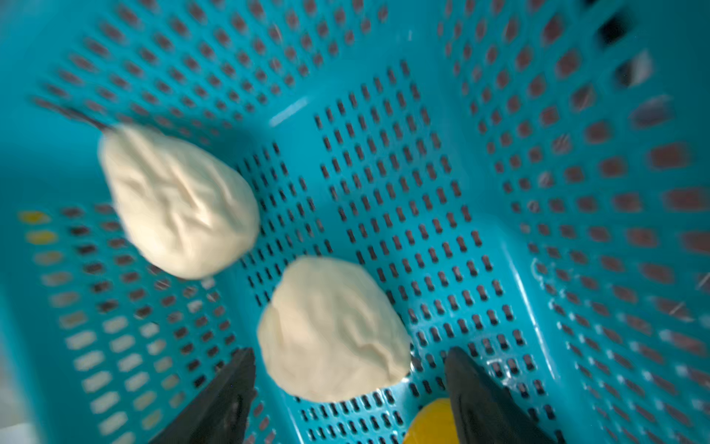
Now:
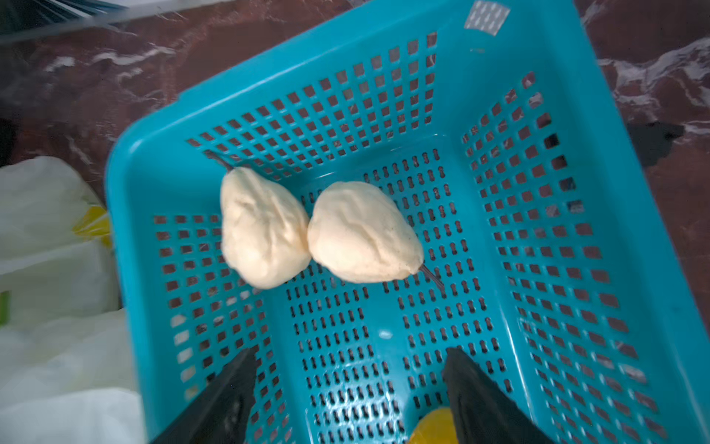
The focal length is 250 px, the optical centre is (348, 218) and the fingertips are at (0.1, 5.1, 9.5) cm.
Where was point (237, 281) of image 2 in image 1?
[173, 277]
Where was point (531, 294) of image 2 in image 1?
[554, 244]
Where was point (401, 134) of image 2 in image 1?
[349, 44]
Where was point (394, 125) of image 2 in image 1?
[335, 32]
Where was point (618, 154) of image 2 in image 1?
out of view
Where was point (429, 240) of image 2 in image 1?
[408, 189]
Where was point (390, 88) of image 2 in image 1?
out of view
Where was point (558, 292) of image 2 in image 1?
[595, 235]
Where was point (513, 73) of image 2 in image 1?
out of view
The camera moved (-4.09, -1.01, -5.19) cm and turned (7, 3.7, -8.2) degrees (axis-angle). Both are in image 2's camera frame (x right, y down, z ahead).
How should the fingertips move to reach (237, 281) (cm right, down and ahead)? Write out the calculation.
Same point in image 1: (173, 277)
Lens distortion: small
Corrected for the turn = (173, 277) rotated by (-7, -3.7, 8.2) degrees = (132, 285)
Parallax in x = 132 − 237 = -105 px
Pixels from centre = 132 − 348 = -216 px
Depth = (focal length × move right − pixels from centre × move ahead) / parallax = (250 × (-4.09) − (-216) × (-5.19)) / (-105) = (-1022.5 − 1121.04) / (-105) = -2143.54 / (-105) = 20.4 cm
Right of the camera ≈ -9.1 cm
Down from the camera ≈ 4.8 cm
From the fingertips = (right, down, depth) − fingertips = (-9.1, 4.8, 20.4) − (0.1, 5.1, 9.5) = (-9.2, -0.3, 10.9) cm
Would the fingertips close on that exact spot? no
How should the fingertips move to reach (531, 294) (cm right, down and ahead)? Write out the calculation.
Same point in image 1: (554, 244)
Lens distortion: small
Corrected for the turn = (554, 244) rotated by (-7, -3.7, 8.2) degrees = (526, 301)
Parallax in y = 301 − 294 = 7 px, too small to triangulate
Depth by eye ≈ 17.0 cm
Right of the camera ≈ 12.5 cm
Down from the camera ≈ 4.8 cm
From the fingertips = (right, down, depth) − fingertips = (12.5, 4.8, 17.0) − (0.1, 5.1, 9.5) = (12.4, -0.3, 7.5) cm
Would the fingertips close on that exact spot? no
